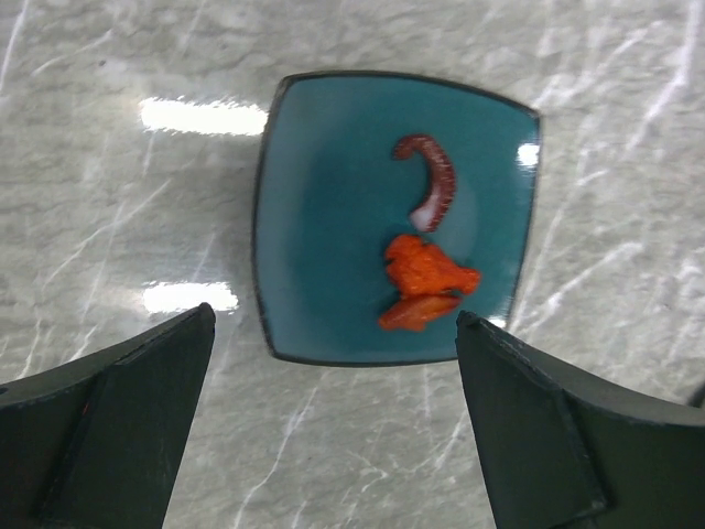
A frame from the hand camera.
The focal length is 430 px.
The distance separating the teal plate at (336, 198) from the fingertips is 5.1 in.
